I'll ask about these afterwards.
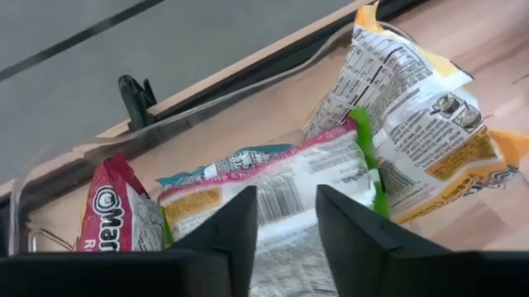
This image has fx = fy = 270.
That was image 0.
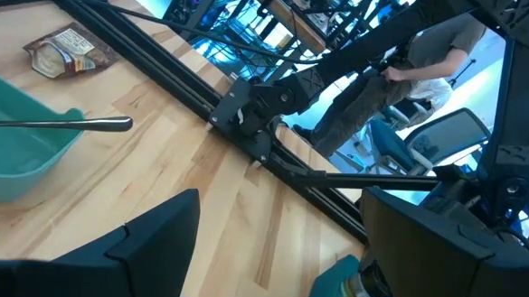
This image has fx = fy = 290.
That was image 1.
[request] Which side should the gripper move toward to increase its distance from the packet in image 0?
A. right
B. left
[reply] B
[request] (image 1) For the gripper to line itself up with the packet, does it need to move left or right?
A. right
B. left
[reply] B
